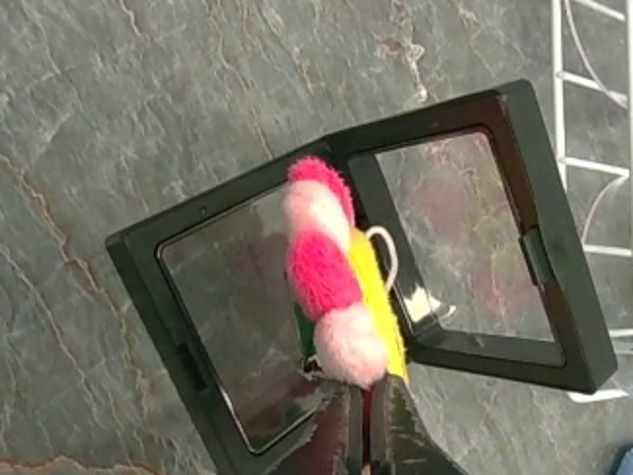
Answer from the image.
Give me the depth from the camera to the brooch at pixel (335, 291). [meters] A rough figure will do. It's 0.14 m away.
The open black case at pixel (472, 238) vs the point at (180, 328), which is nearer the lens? The point at (180, 328) is closest.
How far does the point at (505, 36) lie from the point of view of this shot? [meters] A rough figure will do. 0.28 m.
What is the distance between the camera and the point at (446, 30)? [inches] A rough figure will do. 10 in, roughly.
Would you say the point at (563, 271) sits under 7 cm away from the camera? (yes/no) No.
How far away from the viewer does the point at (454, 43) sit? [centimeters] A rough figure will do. Depth: 26 cm.
